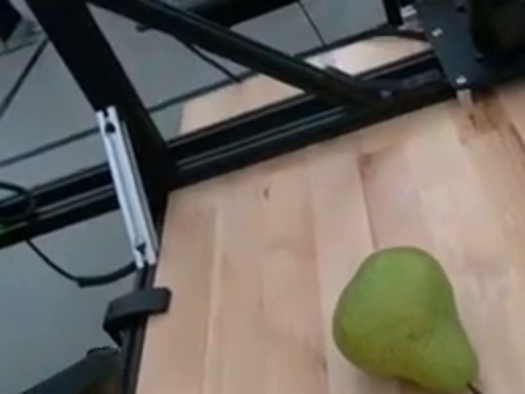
Edge to edge, the green pear spans 74 mm.
